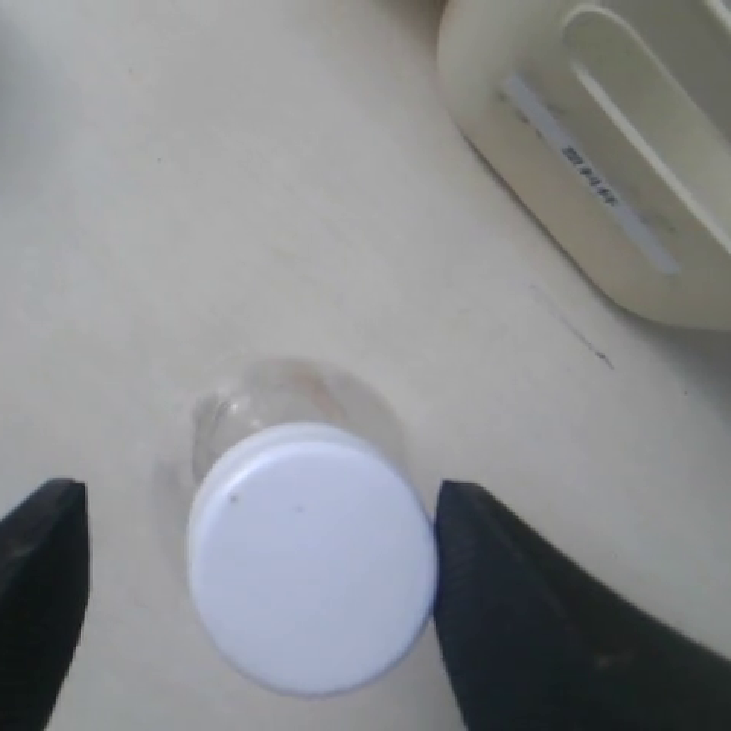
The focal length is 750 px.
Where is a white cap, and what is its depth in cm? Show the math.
Location: (312, 576)
Edges: (312, 422), (312, 695)
Span in pixels = 695 - 422 = 273 px
Physical span: about 4.1 cm
Depth = focal length * physical span / span in pixels = 750 * 4.1 / 273 = 11.3 cm
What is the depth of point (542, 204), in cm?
25.7
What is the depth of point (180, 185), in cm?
27.0
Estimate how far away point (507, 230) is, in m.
0.276
